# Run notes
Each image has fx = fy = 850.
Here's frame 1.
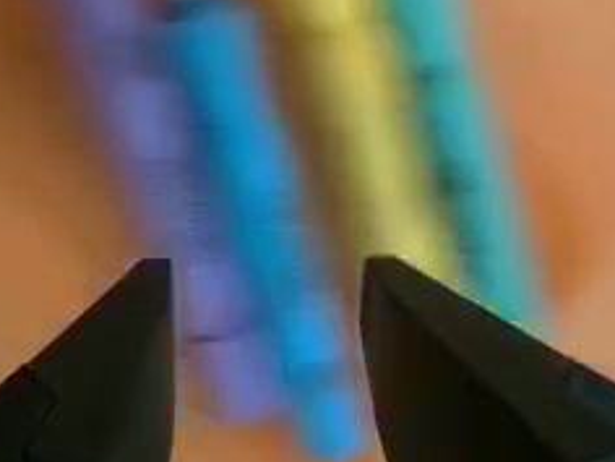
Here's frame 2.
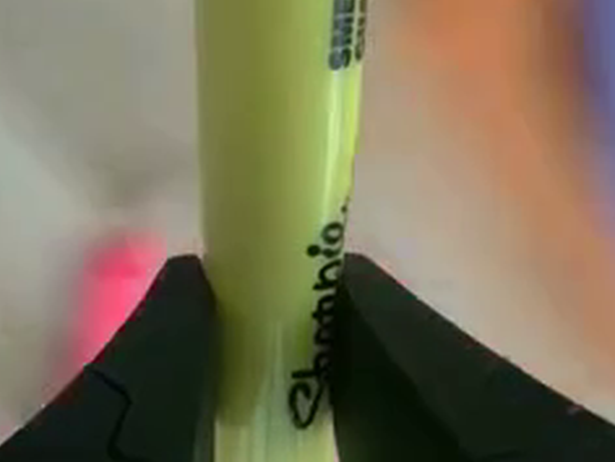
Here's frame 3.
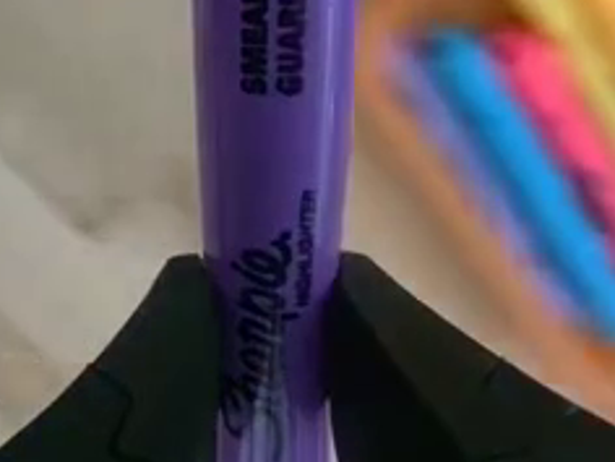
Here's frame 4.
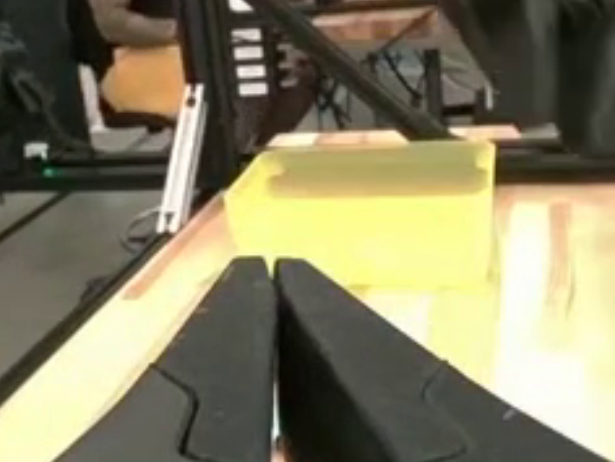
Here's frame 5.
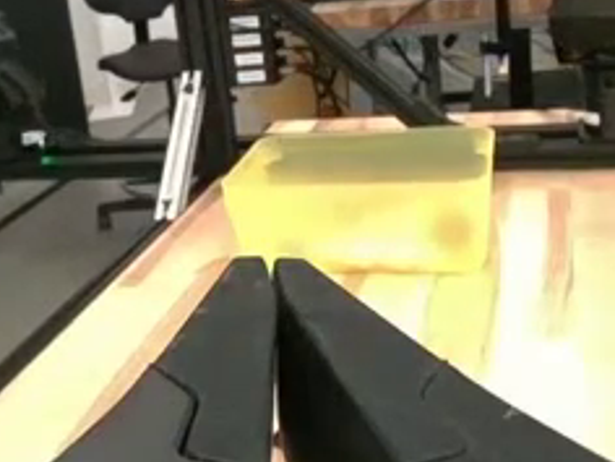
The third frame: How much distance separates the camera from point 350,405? 90 mm.
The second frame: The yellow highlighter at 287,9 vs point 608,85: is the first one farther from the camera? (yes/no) No.
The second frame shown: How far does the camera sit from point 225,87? 86 mm.
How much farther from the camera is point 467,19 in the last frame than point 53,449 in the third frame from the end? 1584 mm.
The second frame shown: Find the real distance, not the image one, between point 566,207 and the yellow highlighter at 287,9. 189 mm.
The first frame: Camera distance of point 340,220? 213 mm.
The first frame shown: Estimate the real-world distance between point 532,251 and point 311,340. 69 mm.
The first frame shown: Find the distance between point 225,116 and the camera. 177 mm.
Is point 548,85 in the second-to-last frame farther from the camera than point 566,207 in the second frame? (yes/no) Yes.
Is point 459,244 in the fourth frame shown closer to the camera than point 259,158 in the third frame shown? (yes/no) No.
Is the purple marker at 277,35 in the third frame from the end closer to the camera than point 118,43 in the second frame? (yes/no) Yes.
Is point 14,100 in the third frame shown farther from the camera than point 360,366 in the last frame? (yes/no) Yes.
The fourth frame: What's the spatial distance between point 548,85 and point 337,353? 281 mm.
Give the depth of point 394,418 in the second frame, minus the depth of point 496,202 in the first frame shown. -140 mm.
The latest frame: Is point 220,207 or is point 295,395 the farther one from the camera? Point 220,207.
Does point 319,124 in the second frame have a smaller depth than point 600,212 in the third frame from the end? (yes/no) Yes.
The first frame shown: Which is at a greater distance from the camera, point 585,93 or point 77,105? Point 585,93.
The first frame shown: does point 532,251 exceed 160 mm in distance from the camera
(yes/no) Yes.
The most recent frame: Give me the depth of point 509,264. 588 mm.
